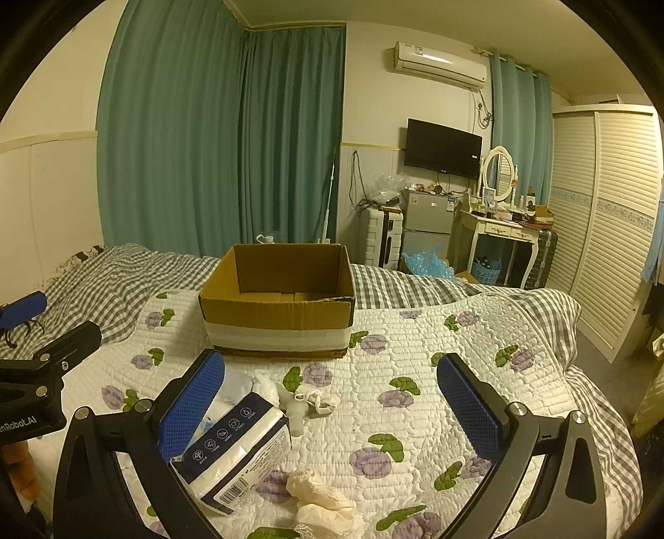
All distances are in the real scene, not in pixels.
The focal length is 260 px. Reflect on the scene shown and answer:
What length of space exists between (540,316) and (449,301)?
0.217 m

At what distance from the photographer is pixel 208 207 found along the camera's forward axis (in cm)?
165.1

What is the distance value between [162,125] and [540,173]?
10.261ft

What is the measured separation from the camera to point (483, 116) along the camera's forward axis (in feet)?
5.649

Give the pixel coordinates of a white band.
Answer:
(278, 338)

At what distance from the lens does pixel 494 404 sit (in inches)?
2.51

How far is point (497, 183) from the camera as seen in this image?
189.4 cm

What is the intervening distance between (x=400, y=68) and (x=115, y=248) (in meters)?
2.364

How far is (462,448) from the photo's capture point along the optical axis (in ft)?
0.737

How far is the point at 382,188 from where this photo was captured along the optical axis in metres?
1.920

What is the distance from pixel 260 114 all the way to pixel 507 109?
2.317 metres

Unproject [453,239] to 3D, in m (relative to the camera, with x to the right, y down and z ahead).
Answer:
(1.043, -0.338, 1.993)

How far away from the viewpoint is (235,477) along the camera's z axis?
0.491 ft

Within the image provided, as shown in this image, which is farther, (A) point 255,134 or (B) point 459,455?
(A) point 255,134

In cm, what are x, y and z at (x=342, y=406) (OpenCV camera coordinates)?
(1.4, 16.8, 30.7)

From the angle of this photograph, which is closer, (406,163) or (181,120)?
(181,120)

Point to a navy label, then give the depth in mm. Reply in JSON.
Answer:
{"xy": [232, 455], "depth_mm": 158}

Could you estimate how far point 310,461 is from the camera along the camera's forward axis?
22.7 cm

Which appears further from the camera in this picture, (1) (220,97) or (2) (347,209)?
(2) (347,209)
